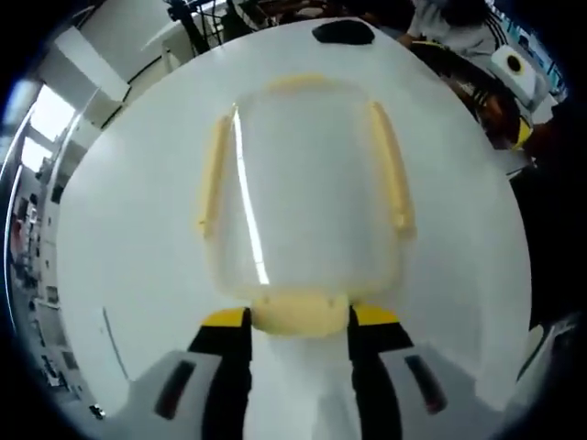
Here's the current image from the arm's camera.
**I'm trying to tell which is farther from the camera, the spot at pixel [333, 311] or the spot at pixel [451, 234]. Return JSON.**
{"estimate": "spot at pixel [451, 234]"}

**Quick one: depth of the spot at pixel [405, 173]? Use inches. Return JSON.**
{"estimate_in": 5.4}

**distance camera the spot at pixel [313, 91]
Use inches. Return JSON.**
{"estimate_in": 6.6}

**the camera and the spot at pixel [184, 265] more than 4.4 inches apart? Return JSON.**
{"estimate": true}

